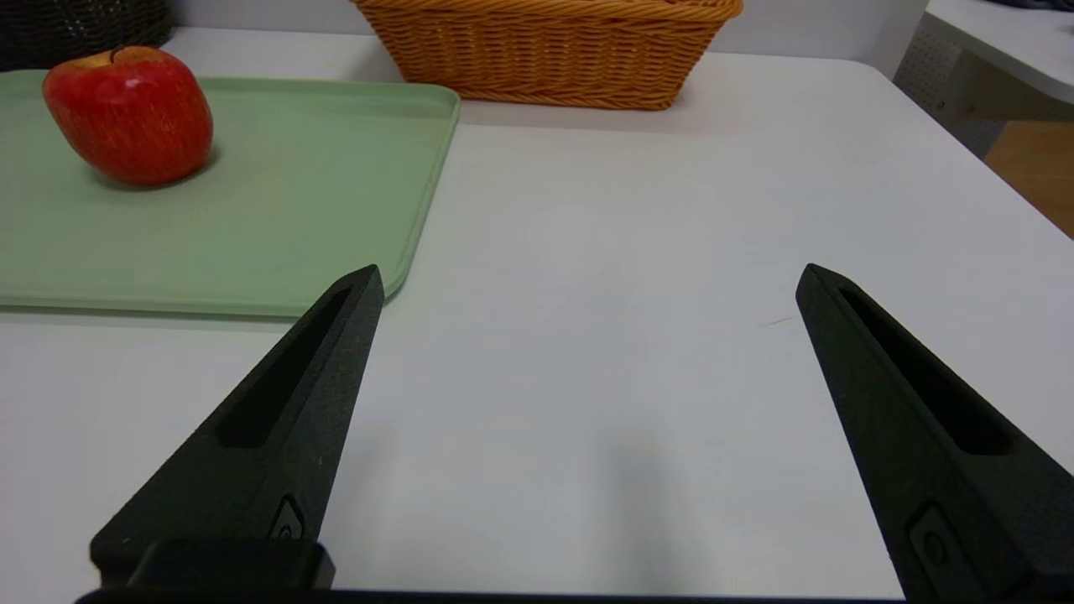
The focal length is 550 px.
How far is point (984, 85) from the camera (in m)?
0.74
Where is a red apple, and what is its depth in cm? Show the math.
Location: (124, 99)
Edge pixels: (113, 51), (147, 184)
Size in pixels = sqrt((147 - 113)**2 + (184 - 51)**2) = 137 px
Actual size ~ 7.6 cm
Depth = focal length * actual size / size in pixels = 550 * 7.6 / 137 = 30.5 cm
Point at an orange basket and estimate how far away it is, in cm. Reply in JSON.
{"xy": [587, 53], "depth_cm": 40.9}
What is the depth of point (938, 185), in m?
0.38
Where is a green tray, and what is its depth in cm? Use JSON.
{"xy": [232, 242], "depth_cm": 30.1}
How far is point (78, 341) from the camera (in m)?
0.25
